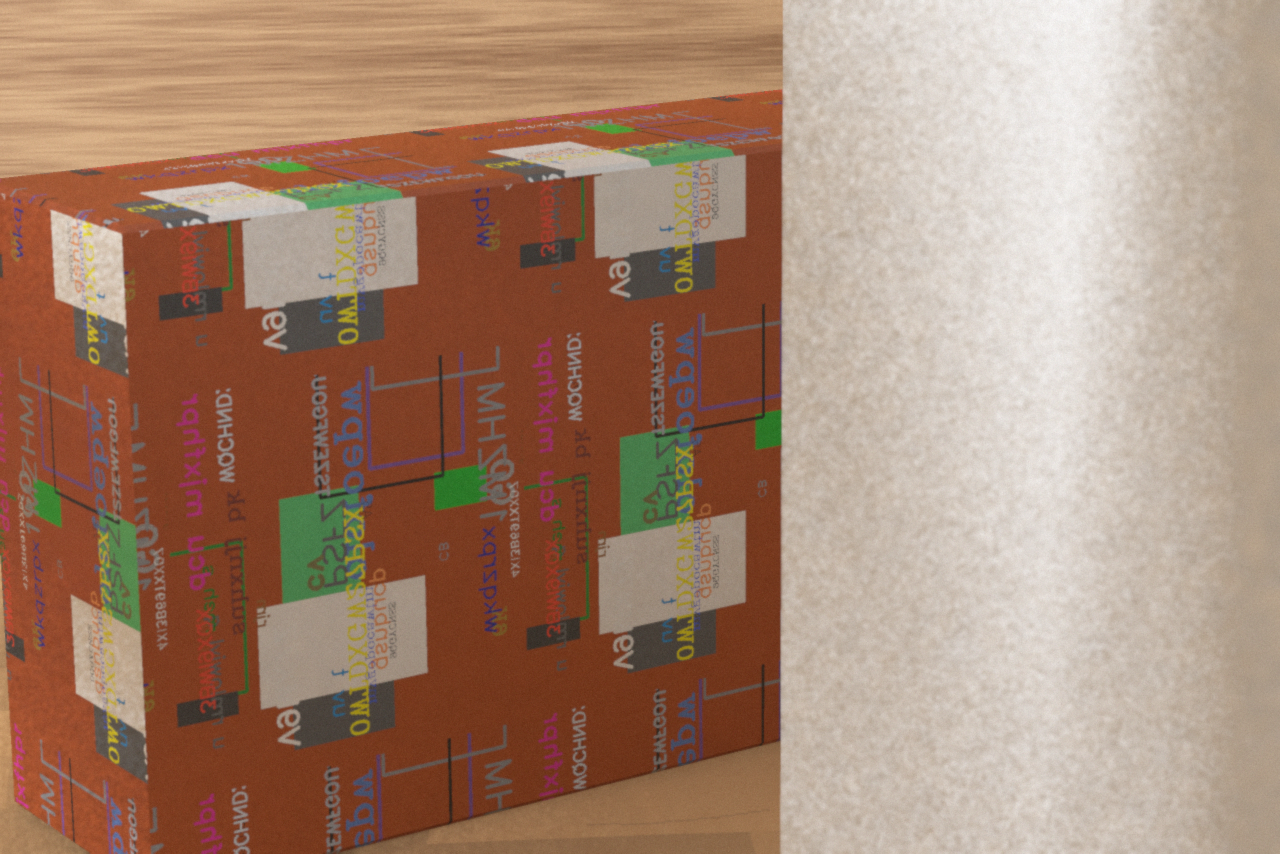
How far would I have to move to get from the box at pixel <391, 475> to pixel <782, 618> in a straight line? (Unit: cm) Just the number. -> 15
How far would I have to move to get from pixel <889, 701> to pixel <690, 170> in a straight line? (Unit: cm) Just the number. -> 18
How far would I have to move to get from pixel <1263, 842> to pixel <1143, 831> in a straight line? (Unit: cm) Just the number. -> 1
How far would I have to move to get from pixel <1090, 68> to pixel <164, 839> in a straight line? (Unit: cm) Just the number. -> 21
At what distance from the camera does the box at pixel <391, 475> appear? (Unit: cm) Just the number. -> 42
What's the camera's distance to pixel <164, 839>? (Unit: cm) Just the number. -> 41
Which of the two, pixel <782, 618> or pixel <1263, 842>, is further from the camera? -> pixel <782, 618>
